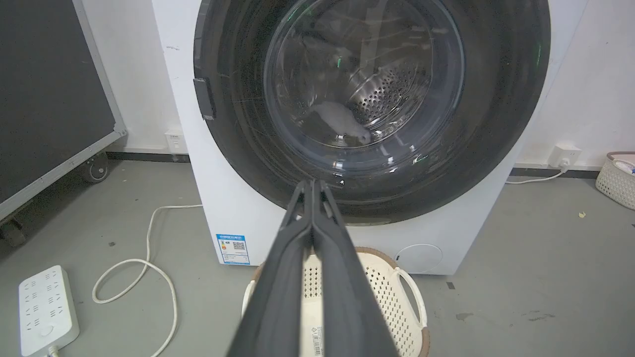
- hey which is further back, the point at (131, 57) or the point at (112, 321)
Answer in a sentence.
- The point at (131, 57) sits farther back.
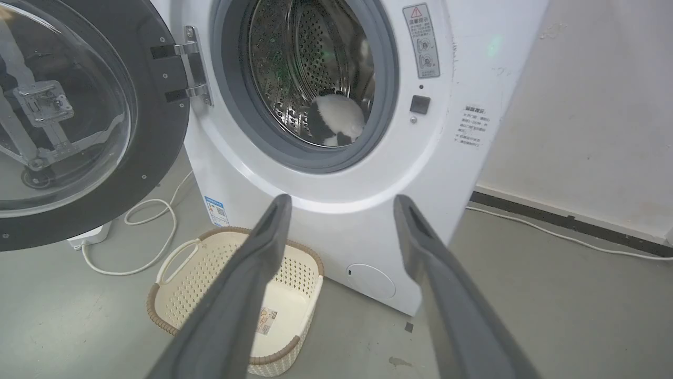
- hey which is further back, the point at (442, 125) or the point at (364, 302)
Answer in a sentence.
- The point at (364, 302) sits farther back.
